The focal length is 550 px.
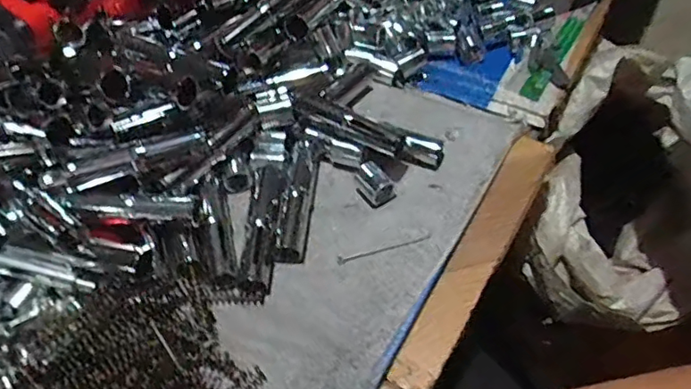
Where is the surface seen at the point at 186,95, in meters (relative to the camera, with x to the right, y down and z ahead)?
(-0.154, -0.095, 0.527)

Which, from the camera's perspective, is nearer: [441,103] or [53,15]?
[53,15]

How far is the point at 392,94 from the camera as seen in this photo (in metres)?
0.64

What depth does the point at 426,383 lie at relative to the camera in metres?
0.43

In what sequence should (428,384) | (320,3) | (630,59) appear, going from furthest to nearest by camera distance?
(630,59) > (320,3) > (428,384)

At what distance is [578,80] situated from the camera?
651 millimetres

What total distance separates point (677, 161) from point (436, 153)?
0.39 m

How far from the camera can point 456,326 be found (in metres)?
0.46

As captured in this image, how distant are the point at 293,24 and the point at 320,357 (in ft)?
1.13

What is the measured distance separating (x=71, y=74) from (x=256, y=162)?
0.19m

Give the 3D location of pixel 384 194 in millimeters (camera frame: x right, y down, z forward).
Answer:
(37, 0, 523)

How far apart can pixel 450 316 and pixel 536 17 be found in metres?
0.40

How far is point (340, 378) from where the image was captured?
1.410ft

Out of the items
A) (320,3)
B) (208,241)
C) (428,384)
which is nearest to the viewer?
(428,384)

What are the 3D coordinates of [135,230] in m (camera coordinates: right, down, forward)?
(-0.191, 0.033, 0.497)

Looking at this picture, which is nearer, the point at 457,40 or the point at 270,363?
the point at 270,363

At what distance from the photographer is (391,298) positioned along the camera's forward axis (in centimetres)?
46.8

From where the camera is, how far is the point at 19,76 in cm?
51.2

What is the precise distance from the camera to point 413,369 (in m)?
0.44

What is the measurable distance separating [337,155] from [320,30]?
151 mm

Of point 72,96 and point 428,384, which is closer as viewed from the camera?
point 428,384

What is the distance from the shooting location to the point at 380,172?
534mm

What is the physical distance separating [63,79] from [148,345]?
0.27 meters
